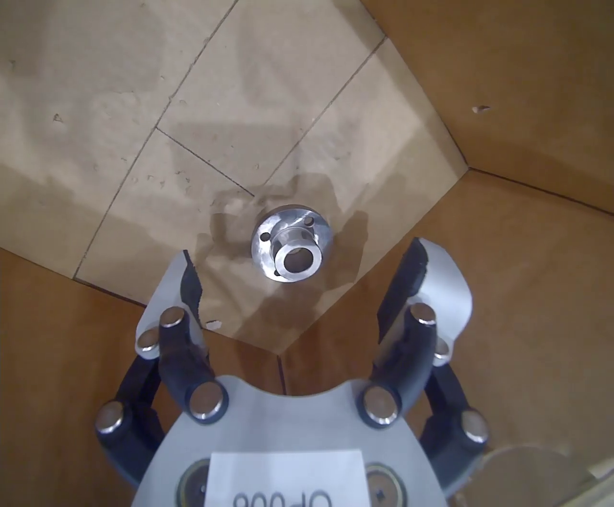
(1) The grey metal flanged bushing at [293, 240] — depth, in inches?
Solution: Roughly 5.3 in.
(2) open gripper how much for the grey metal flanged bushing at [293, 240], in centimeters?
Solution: The grey metal flanged bushing at [293, 240]: about 4.6 cm.
